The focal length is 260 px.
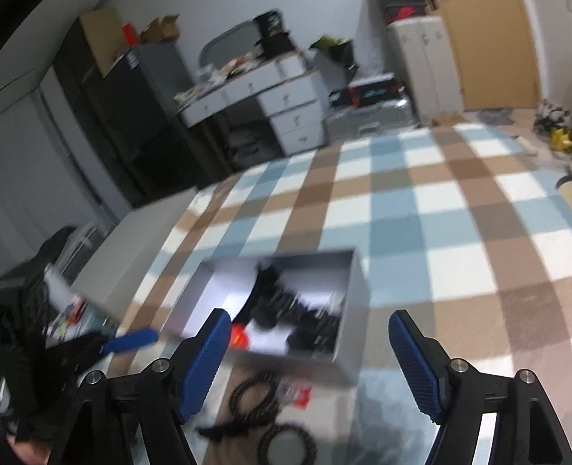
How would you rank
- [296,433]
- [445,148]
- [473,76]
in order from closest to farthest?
[296,433] < [445,148] < [473,76]

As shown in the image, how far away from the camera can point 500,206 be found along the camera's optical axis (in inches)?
8.92

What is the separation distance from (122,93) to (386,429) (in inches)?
92.53

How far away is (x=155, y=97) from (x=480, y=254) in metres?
2.014

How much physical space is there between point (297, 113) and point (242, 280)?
1396mm

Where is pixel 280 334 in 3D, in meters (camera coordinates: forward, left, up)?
(0.238, 0.007, -0.100)

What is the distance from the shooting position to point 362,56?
56.19 inches

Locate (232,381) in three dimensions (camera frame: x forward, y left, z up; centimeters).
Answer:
(21.8, 5.5, -14.4)

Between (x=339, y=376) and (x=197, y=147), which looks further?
(x=197, y=147)

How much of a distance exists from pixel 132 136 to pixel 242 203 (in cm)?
197.6

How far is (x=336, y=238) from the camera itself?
31.1 cm

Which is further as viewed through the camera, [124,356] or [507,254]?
[124,356]

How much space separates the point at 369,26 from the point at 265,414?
1977mm

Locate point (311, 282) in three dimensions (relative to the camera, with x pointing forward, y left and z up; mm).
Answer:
(245, -25, -49)

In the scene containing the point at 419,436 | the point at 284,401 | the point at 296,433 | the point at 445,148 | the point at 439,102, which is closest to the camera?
the point at 419,436

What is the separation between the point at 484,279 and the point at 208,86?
1.777 metres

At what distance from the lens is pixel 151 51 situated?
139.5 centimetres

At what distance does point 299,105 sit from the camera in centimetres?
140.1

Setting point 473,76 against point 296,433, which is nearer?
point 296,433

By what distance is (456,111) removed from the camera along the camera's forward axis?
3.542 feet

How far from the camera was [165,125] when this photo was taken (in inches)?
65.34

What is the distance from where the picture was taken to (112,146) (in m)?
1.988

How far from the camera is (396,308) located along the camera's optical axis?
0.207 metres
